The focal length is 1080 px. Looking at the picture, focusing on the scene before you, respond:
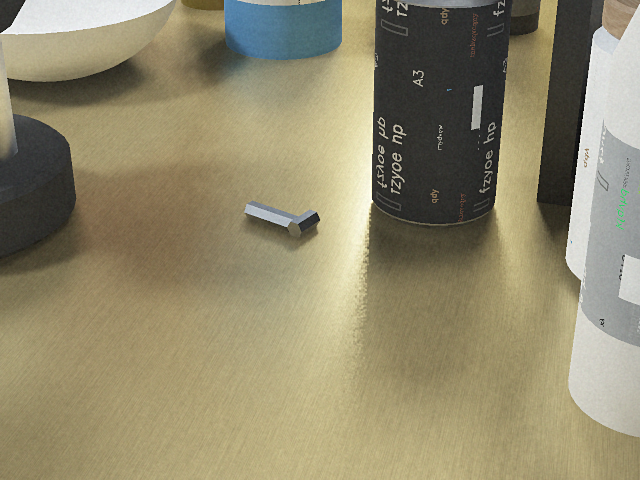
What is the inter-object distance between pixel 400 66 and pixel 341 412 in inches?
7.09

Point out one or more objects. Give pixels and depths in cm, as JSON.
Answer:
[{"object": "hex key", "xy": [282, 218], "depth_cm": 55.1}]

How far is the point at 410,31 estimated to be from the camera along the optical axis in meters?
0.506

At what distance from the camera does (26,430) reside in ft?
1.358

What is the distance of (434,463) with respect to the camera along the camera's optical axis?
39.7 centimetres

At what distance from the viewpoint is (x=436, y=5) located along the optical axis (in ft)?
1.626

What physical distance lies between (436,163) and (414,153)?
0.039 ft

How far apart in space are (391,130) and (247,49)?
27.6 centimetres

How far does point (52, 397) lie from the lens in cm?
43.2

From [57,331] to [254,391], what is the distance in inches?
3.88

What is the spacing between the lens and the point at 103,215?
569 millimetres

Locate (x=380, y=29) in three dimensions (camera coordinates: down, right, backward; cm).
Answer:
(-10.2, 2.9, -52.3)

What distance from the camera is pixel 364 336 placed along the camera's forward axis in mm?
470

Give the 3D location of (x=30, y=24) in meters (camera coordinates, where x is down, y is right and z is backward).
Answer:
(-0.163, -0.219, -0.817)

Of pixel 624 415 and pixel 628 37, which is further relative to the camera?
pixel 624 415

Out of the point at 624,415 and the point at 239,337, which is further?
the point at 239,337

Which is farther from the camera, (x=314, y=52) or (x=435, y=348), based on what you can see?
(x=314, y=52)

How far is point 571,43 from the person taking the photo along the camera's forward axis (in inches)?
21.12
